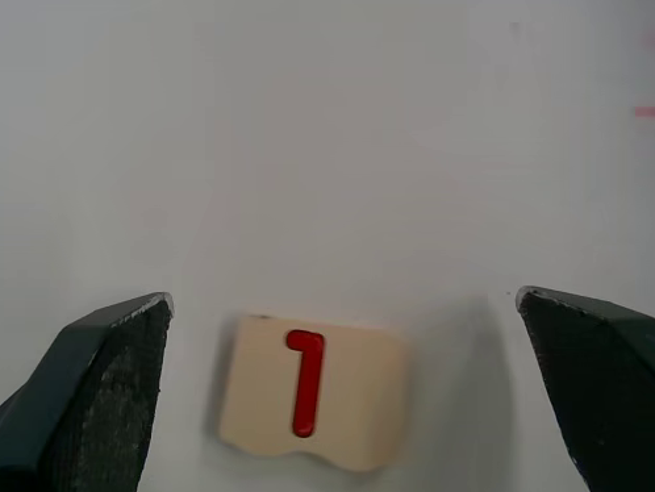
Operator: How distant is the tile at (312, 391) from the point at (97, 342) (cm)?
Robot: The distance is about 5 centimeters.
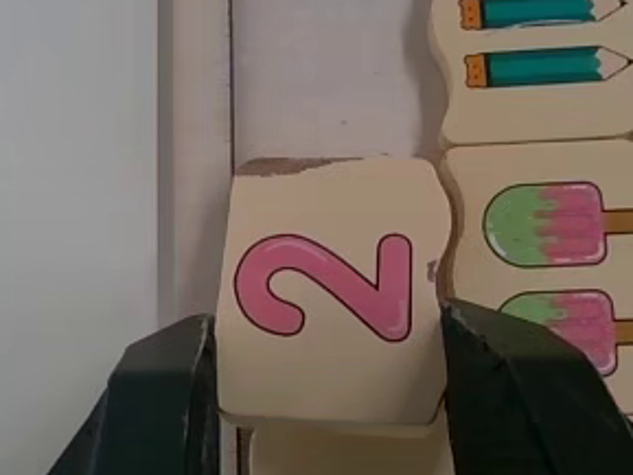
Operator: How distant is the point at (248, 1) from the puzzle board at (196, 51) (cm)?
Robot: The distance is about 1 centimeter.
